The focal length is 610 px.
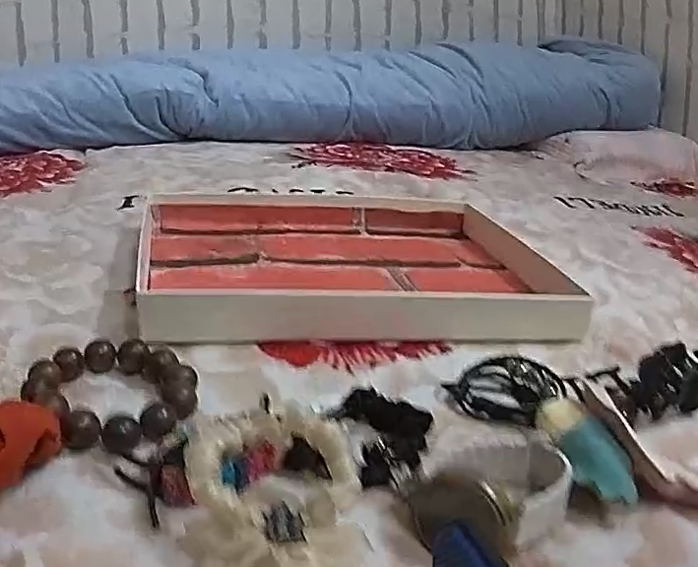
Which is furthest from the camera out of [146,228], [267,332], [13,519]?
[146,228]

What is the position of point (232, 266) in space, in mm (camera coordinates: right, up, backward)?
(-93, 14, -483)

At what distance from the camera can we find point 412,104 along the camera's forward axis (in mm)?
1080

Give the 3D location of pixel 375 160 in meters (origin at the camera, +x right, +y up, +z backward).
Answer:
(0.046, 0.187, -0.930)

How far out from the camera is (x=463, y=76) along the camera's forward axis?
1139 mm

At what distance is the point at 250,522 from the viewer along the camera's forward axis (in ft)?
0.67

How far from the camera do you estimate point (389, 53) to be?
1203 millimetres

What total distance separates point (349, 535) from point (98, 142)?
883 millimetres

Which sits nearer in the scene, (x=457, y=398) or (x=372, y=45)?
(x=457, y=398)

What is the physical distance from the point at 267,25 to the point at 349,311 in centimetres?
118.3

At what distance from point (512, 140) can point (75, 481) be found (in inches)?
42.76

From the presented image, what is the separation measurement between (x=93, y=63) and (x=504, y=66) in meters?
0.79

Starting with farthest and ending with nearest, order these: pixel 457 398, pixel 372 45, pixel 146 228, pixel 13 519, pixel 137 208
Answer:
1. pixel 372 45
2. pixel 137 208
3. pixel 146 228
4. pixel 457 398
5. pixel 13 519

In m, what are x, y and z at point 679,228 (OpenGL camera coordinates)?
(0.512, 0.095, -0.829)

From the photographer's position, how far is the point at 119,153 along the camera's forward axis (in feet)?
2.94

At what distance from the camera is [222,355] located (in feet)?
1.18

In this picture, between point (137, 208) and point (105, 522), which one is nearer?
point (105, 522)

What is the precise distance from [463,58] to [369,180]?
1.825ft

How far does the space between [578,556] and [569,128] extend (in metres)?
1.08

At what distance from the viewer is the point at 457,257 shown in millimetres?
574

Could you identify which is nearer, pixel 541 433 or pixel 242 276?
pixel 541 433

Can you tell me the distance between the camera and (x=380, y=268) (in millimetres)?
519

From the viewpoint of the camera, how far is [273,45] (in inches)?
54.77
